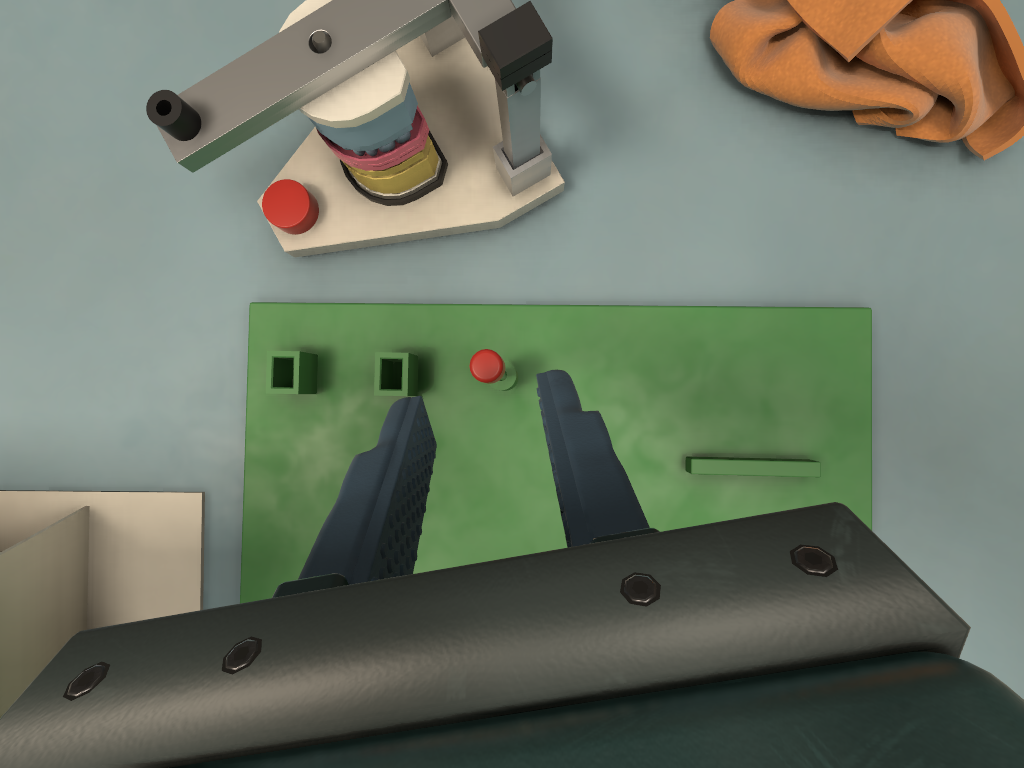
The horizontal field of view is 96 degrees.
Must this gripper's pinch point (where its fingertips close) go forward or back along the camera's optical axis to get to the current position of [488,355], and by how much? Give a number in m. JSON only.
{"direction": "forward", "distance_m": 0.036}

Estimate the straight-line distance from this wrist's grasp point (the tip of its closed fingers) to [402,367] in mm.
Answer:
152

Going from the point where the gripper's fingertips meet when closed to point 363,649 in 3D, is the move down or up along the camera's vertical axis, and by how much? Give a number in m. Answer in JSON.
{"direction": "down", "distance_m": 0.023}

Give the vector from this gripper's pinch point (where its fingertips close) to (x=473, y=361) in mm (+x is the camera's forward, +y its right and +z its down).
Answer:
(37, -7, -18)

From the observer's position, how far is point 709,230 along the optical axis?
31.6cm

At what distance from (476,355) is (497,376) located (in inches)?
0.48

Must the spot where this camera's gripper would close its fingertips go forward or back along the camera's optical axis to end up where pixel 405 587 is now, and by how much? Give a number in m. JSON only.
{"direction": "back", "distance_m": 0.089}

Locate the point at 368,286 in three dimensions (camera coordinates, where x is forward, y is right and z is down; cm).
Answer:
(32.7, -10.1, -6.9)

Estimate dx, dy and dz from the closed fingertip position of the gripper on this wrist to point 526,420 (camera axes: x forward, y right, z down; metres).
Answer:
(0.159, 0.019, 0.016)

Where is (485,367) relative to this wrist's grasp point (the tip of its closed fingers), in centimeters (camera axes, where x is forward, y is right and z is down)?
(3.6, -0.2, -1.5)

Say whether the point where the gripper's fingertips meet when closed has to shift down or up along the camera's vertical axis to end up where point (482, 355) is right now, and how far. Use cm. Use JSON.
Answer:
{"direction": "up", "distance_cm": 2.0}

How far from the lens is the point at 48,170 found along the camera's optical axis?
1.116 ft

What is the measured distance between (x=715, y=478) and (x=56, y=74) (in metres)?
0.554

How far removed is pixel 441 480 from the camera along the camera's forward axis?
0.313m

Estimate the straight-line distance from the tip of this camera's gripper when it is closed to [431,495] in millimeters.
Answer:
180

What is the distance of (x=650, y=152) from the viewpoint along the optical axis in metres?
0.319

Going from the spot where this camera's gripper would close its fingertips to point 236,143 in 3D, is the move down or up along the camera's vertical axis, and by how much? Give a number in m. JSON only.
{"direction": "up", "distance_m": 0.123}

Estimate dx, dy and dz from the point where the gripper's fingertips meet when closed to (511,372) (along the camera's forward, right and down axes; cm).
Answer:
(12.5, 0.9, -1.6)

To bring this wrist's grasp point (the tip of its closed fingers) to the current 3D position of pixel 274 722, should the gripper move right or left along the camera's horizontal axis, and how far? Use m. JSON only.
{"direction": "left", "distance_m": 0.017}
